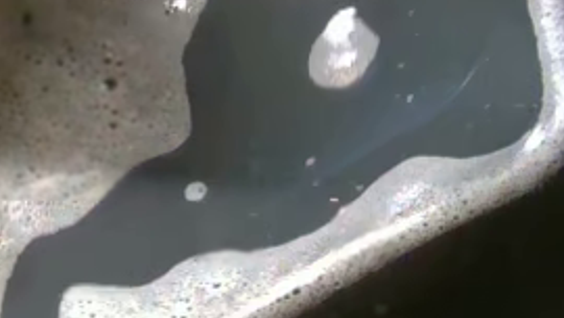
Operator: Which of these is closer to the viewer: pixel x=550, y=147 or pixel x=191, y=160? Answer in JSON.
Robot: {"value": "pixel x=191, y=160"}
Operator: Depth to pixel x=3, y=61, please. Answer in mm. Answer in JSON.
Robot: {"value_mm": 112}
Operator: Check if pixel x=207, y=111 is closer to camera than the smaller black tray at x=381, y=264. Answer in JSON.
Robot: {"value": true}
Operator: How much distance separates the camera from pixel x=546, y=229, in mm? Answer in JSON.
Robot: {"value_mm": 154}
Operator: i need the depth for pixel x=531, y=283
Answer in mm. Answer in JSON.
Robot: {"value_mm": 148}
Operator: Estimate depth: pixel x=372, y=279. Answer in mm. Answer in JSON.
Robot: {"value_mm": 160}
